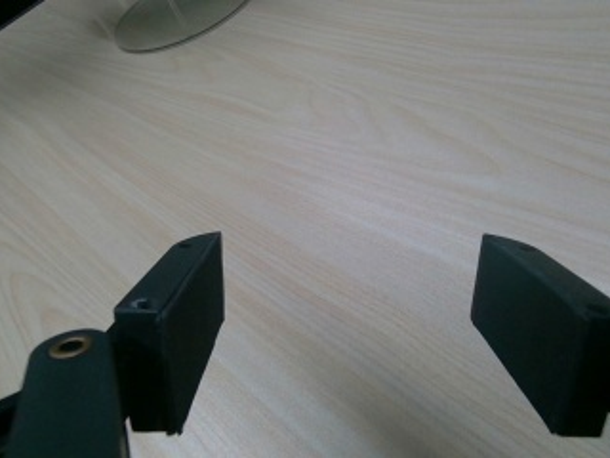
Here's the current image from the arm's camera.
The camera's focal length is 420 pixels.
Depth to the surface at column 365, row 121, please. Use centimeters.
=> Looks like 21.7 centimeters.
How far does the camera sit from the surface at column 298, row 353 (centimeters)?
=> Close to 15.4 centimeters.
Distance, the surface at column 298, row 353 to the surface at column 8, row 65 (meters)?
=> About 0.448 meters.
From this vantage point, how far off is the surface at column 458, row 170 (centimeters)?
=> Depth: 18.2 centimeters.
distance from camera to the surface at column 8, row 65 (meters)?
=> It's about 0.416 meters away.
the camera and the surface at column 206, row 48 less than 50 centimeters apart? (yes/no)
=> yes
